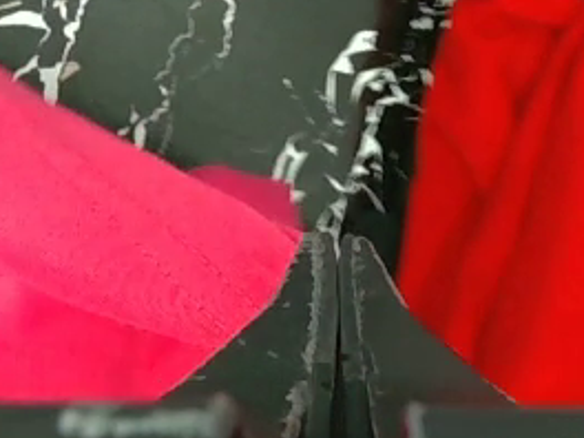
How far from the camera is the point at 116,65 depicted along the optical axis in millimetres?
298

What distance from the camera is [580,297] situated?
0.25 meters

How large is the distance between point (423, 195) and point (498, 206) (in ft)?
0.10

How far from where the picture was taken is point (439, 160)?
0.29 meters

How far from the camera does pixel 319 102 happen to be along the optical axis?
32.1 centimetres

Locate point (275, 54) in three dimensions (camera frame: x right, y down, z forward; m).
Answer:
(-0.006, -0.061, 0.316)

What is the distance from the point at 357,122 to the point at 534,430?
29.5 cm

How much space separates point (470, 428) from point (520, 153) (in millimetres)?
251

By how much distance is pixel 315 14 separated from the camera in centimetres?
32.1

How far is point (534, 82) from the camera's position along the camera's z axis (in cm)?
28.3

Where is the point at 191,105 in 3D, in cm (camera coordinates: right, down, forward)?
(-3.5, -4.1, 30.6)

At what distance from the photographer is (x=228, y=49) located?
31.1 centimetres

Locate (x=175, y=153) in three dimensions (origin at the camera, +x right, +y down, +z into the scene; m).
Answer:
(-0.040, -0.023, 0.304)

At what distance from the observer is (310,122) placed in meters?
0.32

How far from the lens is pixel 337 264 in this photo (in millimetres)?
132
